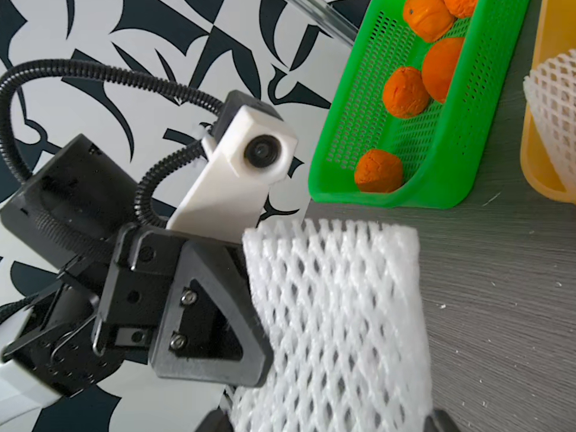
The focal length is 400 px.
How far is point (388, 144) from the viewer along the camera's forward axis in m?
0.60

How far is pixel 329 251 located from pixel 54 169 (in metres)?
0.19

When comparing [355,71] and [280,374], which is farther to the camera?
[355,71]

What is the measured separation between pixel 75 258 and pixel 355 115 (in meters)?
0.43

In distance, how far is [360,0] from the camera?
0.78m

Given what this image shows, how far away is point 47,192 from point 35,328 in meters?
0.11

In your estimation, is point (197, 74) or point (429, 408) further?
point (197, 74)

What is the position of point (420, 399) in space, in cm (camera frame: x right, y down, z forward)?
(4.4, 5.6, 12.8)

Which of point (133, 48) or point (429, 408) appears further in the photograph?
point (133, 48)

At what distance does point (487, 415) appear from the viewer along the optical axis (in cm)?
33.0

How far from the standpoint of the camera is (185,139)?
0.78 m

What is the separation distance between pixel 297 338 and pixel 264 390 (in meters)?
0.03

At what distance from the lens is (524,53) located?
42.5 cm

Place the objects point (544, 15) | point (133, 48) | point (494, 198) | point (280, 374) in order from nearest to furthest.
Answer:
1. point (280, 374)
2. point (544, 15)
3. point (494, 198)
4. point (133, 48)

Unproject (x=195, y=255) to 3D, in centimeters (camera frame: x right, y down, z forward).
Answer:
(-4.5, 1.8, 20.6)

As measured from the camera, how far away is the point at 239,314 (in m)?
0.18

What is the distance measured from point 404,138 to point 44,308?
461 mm

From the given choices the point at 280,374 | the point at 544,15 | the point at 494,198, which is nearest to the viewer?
the point at 280,374

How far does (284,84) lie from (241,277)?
698 millimetres

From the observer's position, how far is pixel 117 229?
268 mm

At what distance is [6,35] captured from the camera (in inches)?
26.31

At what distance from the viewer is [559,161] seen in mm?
277

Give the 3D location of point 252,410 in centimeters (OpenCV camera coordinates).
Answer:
(-1.3, 7.2, 16.5)
